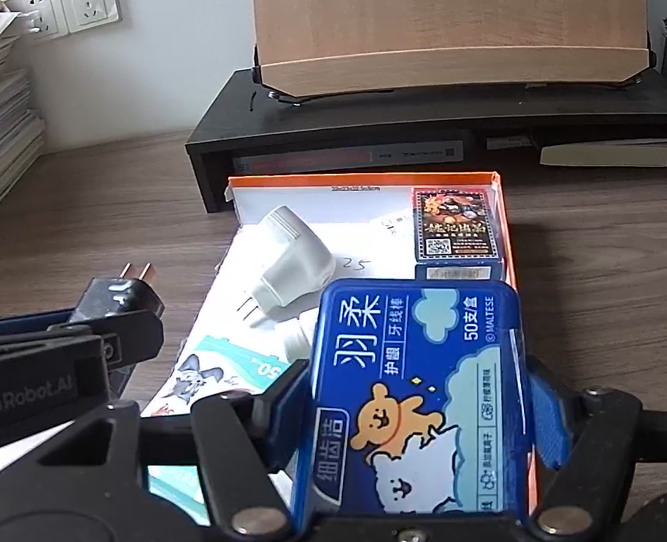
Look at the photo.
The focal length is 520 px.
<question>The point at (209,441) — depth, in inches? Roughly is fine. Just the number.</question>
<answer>3</answer>
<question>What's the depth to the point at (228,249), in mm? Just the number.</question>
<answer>455</answer>
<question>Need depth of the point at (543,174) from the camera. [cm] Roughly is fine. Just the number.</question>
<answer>47</answer>
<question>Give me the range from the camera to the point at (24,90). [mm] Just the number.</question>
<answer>639</answer>
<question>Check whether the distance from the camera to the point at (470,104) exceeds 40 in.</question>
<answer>no</answer>
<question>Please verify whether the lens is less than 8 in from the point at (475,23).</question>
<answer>no</answer>
